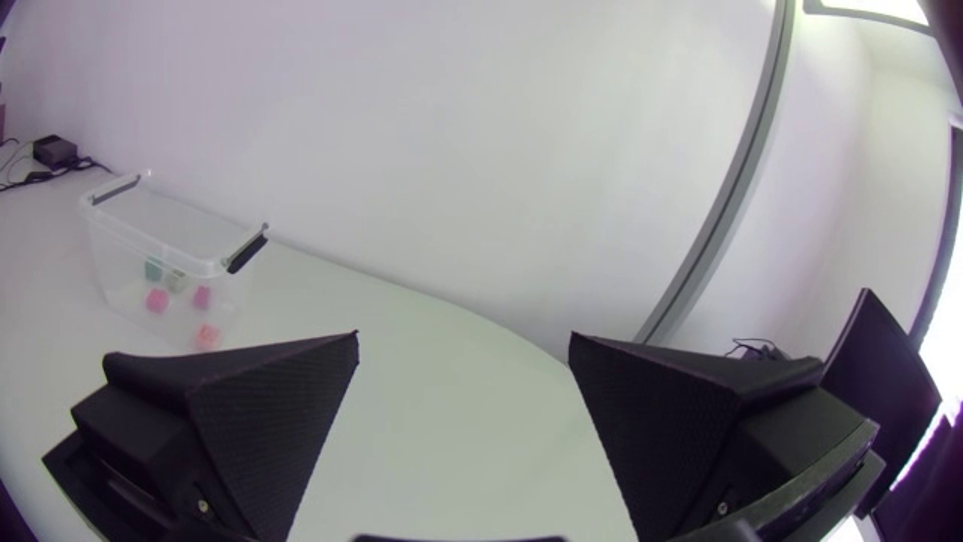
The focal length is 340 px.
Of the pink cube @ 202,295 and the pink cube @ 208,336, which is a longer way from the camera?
pink cube @ 202,295
